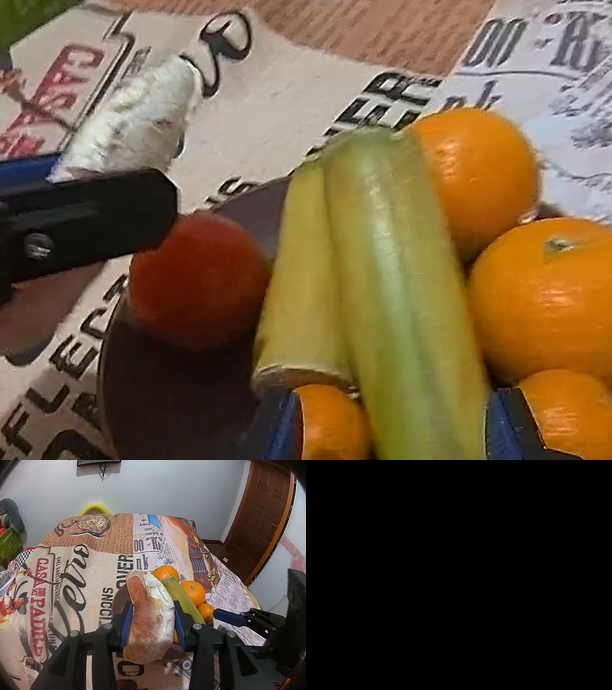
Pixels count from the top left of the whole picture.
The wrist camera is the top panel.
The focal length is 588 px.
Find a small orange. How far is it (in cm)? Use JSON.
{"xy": [326, 443], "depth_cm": 14.8}
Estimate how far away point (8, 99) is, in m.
0.341
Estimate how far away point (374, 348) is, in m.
0.152
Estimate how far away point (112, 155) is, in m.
0.119
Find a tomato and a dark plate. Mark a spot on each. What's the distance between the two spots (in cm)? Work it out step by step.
Tomato: at (198, 282), depth ≈ 18.4 cm
Dark plate: at (180, 395), depth ≈ 18.7 cm
Offset in the image plane ≈ 4.0 cm
Depth offset = 18.7 − 18.4 = 0.3 cm
Distance = √(offset in the image plane² + depth offset²) = √(4.0² + 0.3²) = 4.0 cm
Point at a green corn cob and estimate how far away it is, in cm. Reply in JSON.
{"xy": [407, 300], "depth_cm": 15.3}
